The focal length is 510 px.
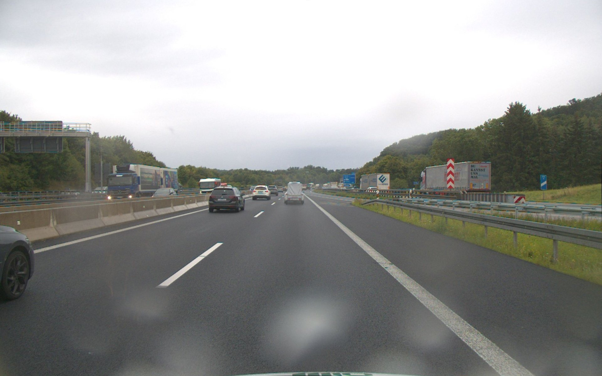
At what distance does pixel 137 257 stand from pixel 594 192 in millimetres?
50933

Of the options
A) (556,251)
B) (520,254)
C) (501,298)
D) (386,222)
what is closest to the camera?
(501,298)

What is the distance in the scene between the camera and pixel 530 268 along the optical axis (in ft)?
33.0

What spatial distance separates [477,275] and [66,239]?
1099 centimetres

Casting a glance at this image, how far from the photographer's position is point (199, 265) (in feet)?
32.1

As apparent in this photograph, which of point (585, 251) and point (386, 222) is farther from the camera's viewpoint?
point (386, 222)

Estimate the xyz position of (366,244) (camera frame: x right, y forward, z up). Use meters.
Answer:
(1.63, 13.69, -1.54)

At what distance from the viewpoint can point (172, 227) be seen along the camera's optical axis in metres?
19.0

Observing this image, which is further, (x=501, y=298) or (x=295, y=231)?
(x=295, y=231)

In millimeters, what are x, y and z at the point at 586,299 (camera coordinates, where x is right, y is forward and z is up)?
(4007, 7224, -1555)

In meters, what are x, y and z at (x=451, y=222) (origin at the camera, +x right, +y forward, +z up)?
(5.85, 20.32, -1.43)

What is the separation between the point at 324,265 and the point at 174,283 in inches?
123

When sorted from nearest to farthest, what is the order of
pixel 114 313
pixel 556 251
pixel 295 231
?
pixel 114 313 < pixel 556 251 < pixel 295 231

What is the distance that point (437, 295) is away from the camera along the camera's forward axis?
7.25 meters

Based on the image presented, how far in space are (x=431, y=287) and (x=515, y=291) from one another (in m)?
1.24

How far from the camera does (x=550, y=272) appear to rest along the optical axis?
370 inches

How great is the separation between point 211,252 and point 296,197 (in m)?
31.8

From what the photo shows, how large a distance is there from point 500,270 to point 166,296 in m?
6.26

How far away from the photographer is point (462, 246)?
44.6 ft

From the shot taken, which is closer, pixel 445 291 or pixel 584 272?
pixel 445 291

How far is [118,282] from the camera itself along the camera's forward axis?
8.11 m

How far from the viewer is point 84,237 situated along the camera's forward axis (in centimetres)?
1514

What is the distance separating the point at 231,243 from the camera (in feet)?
45.1
